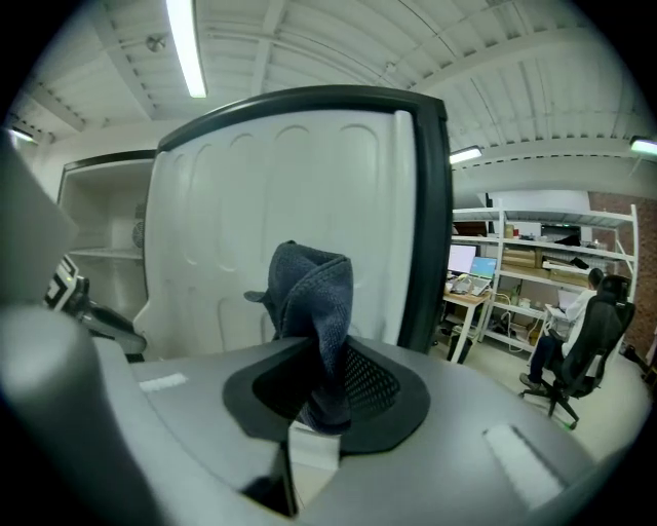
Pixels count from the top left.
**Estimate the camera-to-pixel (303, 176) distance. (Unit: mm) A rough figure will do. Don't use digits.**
one hundred twenty-four millimetres

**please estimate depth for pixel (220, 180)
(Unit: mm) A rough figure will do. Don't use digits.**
one hundred thirty-eight millimetres

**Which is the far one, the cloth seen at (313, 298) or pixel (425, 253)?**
pixel (425, 253)

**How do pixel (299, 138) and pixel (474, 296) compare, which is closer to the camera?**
pixel (299, 138)

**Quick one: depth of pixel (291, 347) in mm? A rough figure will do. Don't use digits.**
eighty millimetres

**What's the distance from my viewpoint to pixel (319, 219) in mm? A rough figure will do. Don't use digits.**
one hundred twenty-four millimetres

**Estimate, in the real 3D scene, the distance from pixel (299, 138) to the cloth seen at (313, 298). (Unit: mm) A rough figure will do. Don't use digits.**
one hundred forty-three millimetres

